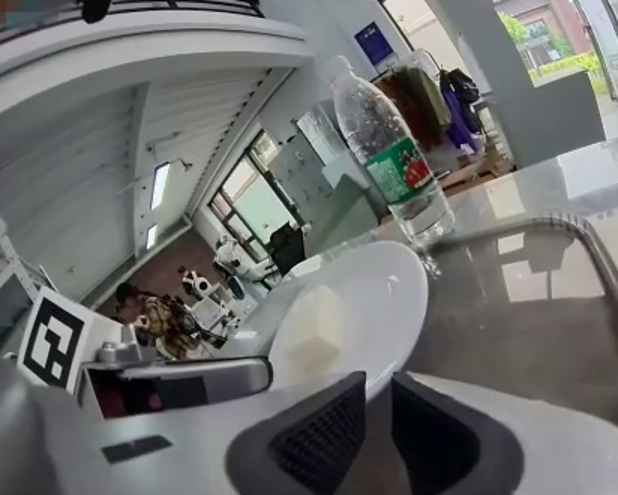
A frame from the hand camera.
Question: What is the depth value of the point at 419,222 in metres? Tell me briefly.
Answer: The distance from the camera to the point at 419,222 is 0.23 m.

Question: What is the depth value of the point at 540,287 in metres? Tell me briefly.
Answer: The distance from the camera to the point at 540,287 is 0.09 m.

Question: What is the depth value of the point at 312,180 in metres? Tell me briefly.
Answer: The distance from the camera to the point at 312,180 is 3.02 m.

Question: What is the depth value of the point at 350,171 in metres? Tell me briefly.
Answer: The distance from the camera to the point at 350,171 is 2.52 m.

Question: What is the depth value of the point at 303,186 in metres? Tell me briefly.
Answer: The distance from the camera to the point at 303,186 is 3.17 m.

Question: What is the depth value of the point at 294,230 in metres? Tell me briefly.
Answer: The distance from the camera to the point at 294,230 is 2.41 m.

